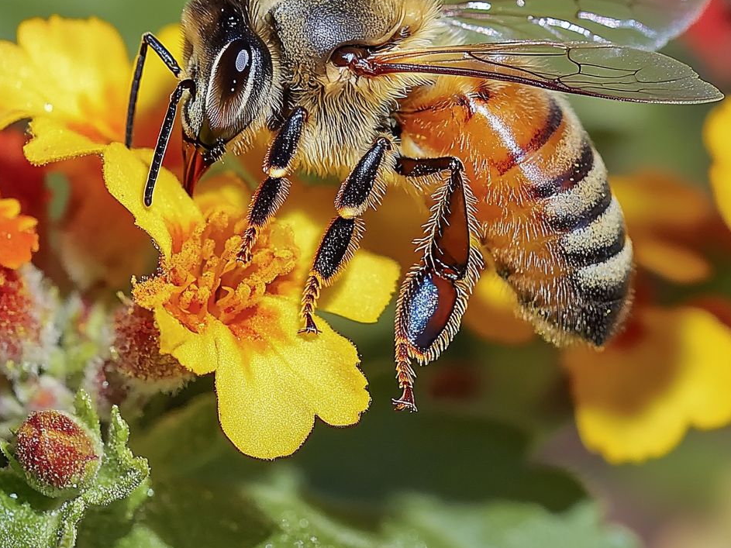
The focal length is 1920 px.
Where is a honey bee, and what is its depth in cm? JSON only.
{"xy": [437, 126], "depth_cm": 4.5}
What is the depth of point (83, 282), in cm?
4.4
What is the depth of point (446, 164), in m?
0.045
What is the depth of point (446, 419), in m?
0.051
